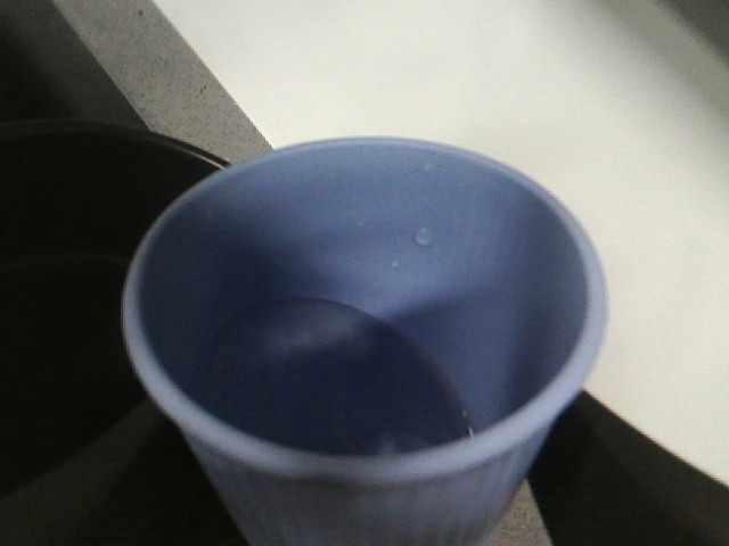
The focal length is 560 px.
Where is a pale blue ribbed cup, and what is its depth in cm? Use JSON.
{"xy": [366, 331], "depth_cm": 14.5}
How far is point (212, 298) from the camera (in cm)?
11.5
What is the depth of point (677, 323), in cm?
36.4
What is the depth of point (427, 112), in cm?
41.1
